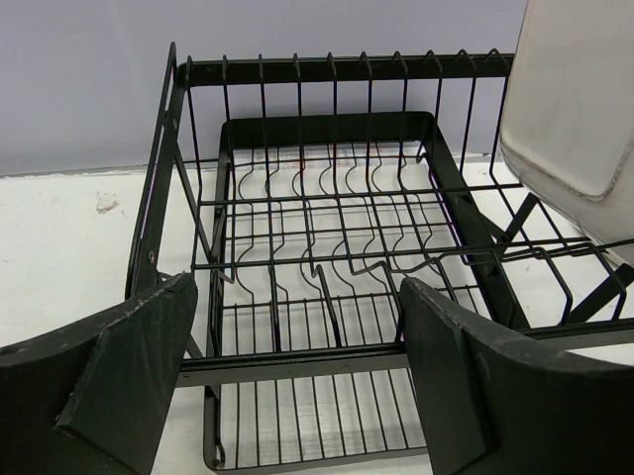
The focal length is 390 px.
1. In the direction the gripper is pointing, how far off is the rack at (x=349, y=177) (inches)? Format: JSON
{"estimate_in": 12.3}
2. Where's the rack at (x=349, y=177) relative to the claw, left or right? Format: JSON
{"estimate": "right"}
